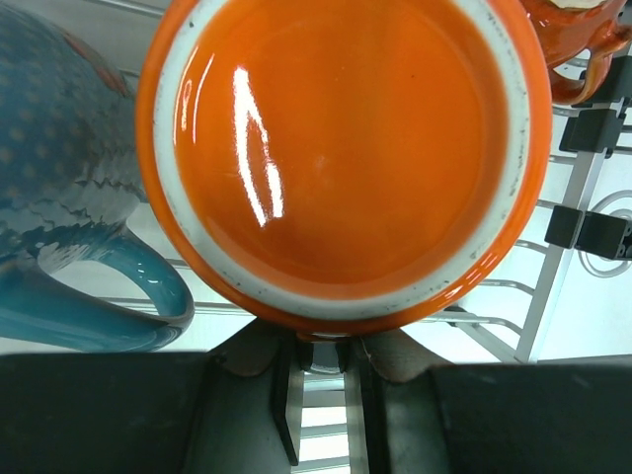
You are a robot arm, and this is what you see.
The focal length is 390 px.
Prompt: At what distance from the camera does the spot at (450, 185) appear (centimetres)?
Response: 7.9cm

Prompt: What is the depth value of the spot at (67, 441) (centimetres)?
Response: 3.0cm

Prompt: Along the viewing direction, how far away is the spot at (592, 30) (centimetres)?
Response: 12.8cm

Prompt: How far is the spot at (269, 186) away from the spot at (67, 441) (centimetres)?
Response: 5.5cm

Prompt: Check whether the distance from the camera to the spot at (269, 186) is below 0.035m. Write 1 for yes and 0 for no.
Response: 0

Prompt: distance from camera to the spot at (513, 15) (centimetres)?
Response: 6.8cm

